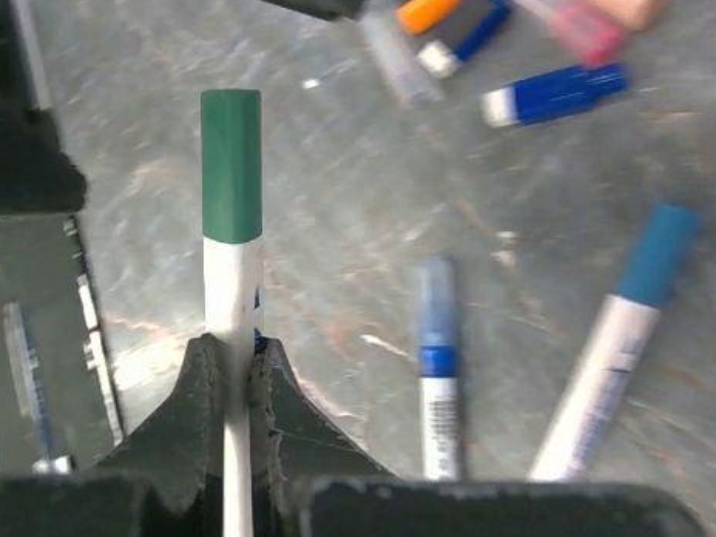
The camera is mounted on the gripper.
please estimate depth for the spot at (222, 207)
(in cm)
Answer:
About 13.2 centimeters.
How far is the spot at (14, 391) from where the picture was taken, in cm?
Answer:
Looks like 37.3 centimeters.
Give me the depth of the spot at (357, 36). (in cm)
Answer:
About 27.5 centimeters from the camera.
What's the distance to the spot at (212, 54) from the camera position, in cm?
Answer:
The camera is 31.2 centimeters from the spot at (212, 54).
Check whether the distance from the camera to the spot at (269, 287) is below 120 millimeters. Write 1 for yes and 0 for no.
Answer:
0
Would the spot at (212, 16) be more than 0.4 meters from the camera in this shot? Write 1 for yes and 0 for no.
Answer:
0
